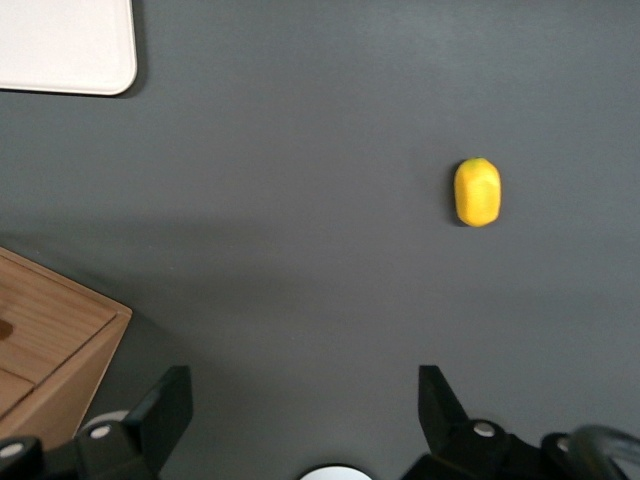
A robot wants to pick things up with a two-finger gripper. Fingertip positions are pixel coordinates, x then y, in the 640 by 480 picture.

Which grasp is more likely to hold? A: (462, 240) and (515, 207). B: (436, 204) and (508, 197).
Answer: B

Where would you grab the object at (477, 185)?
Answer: [[446, 211], [501, 178]]

